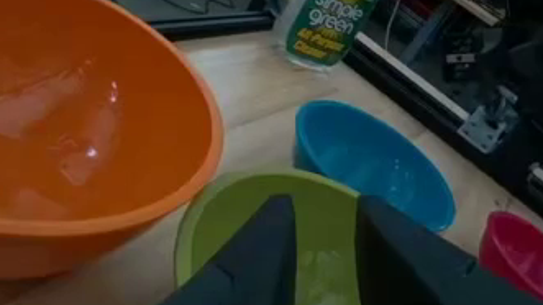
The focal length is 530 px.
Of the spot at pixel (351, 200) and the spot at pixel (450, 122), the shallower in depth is the spot at pixel (351, 200).
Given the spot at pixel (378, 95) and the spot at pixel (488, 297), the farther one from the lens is the spot at pixel (378, 95).
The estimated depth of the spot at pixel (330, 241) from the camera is 35 centimeters.
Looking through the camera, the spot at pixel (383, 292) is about 9 centimeters away.
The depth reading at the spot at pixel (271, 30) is 75 centimeters.
